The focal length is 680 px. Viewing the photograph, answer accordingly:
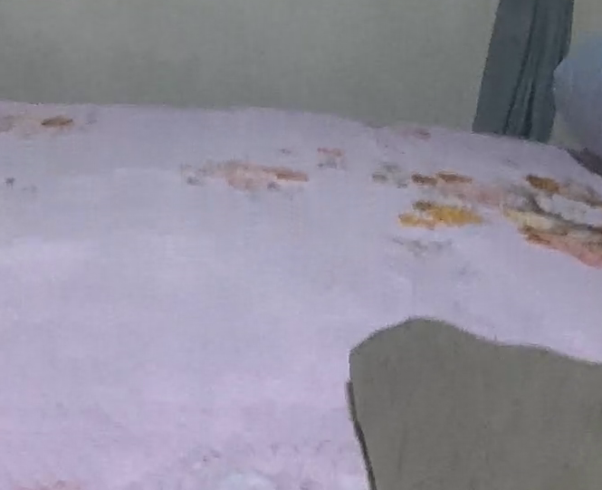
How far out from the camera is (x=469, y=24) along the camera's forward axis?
1.850 meters

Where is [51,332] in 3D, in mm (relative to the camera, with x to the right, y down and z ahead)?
(-152, 50, 393)

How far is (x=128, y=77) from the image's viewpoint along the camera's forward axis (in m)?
1.706

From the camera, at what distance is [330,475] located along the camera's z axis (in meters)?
0.290

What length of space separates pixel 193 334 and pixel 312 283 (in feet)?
0.403

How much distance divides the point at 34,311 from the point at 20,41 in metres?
1.451

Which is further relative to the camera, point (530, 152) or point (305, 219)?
point (530, 152)

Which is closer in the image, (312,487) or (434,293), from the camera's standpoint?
(312,487)

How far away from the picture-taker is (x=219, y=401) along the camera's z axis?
34.0cm

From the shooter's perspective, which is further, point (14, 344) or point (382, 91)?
point (382, 91)

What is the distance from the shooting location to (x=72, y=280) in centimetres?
46.6

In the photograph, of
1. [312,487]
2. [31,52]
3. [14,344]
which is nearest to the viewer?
[312,487]

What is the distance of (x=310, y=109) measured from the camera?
5.998 feet

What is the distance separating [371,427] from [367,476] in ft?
0.100

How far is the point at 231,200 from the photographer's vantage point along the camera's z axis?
671 millimetres

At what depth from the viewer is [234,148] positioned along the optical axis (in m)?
0.902

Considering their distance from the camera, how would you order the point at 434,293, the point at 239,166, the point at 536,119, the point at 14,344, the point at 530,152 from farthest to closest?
the point at 536,119, the point at 530,152, the point at 239,166, the point at 434,293, the point at 14,344

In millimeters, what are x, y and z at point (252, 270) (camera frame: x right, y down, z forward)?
(-37, 19, 513)

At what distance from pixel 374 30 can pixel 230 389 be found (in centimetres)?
162.1

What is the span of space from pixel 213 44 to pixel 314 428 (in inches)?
61.24

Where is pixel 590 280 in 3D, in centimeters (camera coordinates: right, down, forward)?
(27.7, 2.3, 61.0)

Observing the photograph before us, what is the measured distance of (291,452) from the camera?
0.996ft

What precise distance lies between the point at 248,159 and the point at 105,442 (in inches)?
23.21
